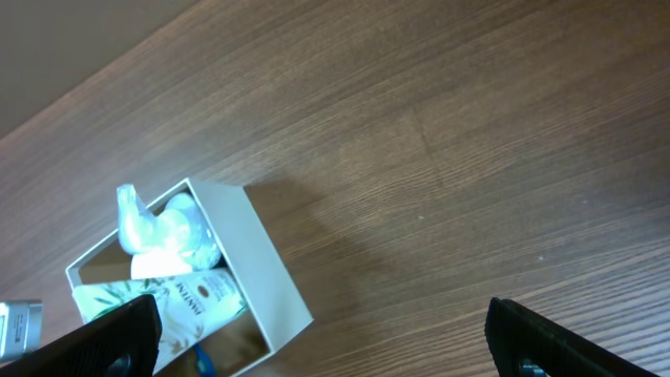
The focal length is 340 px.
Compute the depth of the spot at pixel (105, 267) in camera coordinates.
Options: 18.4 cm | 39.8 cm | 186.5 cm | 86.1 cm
39.8 cm
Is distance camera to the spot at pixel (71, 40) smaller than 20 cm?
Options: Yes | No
No
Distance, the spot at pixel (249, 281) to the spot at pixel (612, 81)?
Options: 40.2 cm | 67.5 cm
40.2 cm
